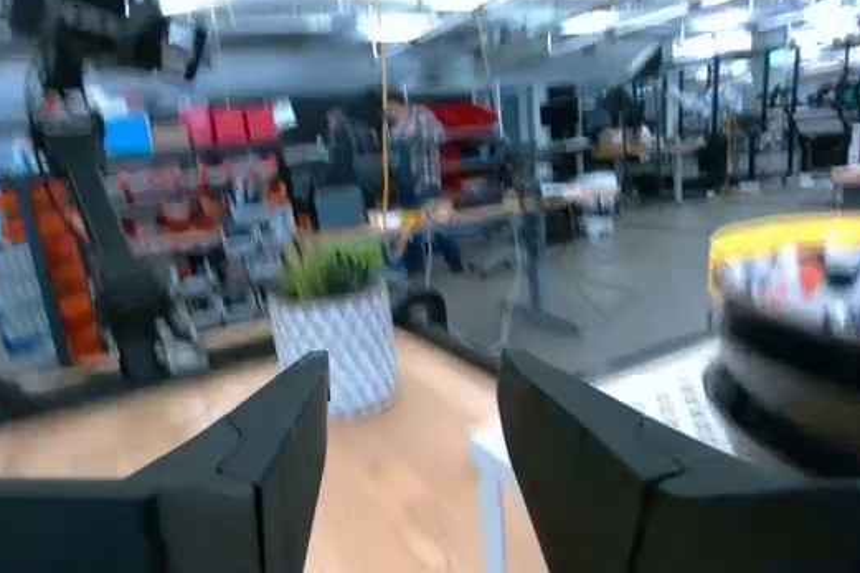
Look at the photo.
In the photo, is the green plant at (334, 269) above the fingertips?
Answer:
Yes.
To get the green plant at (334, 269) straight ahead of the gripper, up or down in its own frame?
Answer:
Down.
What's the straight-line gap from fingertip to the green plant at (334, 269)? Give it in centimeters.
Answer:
About 43.9 cm.
